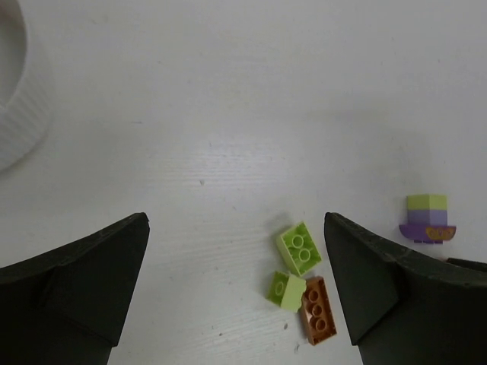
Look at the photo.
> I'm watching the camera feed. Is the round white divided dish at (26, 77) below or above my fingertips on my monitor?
above
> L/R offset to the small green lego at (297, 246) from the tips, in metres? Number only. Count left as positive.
-0.058
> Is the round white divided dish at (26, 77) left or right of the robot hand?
left
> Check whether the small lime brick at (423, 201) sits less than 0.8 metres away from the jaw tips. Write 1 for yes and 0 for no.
1
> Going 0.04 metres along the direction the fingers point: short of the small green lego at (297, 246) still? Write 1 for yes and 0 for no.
1
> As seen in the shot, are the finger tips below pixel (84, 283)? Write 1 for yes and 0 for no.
0
